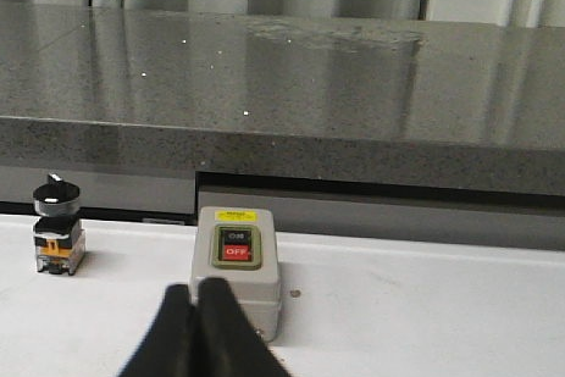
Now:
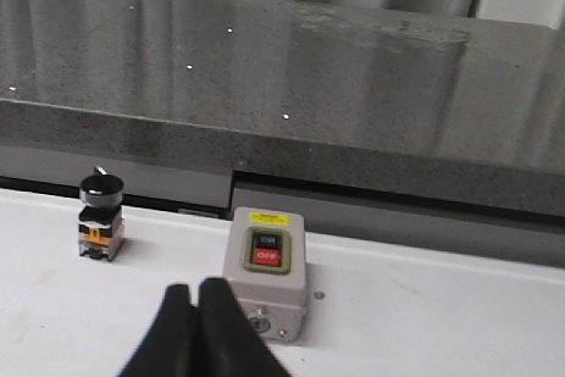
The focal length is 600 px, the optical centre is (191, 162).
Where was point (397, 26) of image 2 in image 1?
[350, 30]
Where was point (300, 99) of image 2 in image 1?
[260, 98]
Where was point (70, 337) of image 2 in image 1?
[29, 356]
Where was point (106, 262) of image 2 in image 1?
[67, 277]
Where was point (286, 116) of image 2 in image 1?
[246, 113]
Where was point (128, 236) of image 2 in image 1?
[90, 249]
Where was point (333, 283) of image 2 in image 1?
[308, 280]
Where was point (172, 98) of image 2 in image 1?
[128, 103]
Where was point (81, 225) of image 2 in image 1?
[37, 237]
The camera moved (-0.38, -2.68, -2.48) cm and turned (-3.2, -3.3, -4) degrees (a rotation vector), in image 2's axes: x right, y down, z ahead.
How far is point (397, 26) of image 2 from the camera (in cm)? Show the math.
Same point in image 1: (350, 30)
Lens distortion: small
With the camera's turn undone = (350, 30) rotated by (3.2, 3.3, 4) degrees = (400, 5)
Disparity in y = 5 - 26 = -21 px
Pixels from centre = 5 - 162 = -157 px
Depth = (focal length × move down - pixels from centre × move ahead) / disparity = (600 × (-2.68) - (-157) × (-2.48)) / (-21) = (-1608 - 389.36) / (-21) = -1997.36 / (-21) = 95.1 cm
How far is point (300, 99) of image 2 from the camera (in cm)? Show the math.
Same point in image 1: (260, 98)
Lens distortion: small
With the camera's turn undone = (260, 98) rotated by (3.2, 3.3, 4) degrees = (301, 69)
Disparity in y = 69 - 99 = -30 px
Pixels from centre = 69 - 162 = -93 px
Depth = (focal length × move down - pixels from centre × move ahead) / disparity = (600 × (-2.68) - (-93) × (-2.48)) / (-30) = (-1608 - 230.64) / (-30) = -1838.64 / (-30) = 61.3 cm
